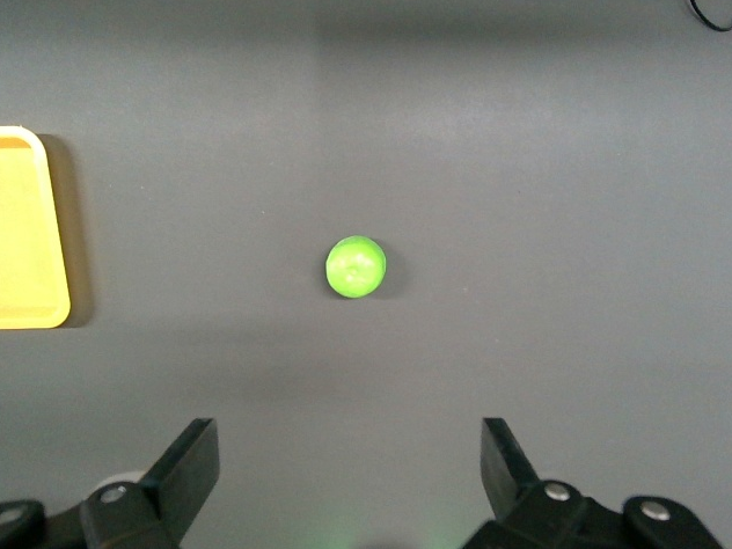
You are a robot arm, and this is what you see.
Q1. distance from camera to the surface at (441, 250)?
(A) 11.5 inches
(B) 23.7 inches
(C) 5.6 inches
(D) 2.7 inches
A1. B

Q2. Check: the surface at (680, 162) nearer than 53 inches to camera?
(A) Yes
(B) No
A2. A

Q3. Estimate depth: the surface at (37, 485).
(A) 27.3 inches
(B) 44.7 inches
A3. A

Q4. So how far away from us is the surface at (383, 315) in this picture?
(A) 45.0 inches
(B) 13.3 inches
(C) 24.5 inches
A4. C

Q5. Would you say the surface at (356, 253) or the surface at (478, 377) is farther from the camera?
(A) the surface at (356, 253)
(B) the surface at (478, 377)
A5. B

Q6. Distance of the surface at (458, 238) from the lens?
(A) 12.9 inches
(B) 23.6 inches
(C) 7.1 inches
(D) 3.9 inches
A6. B

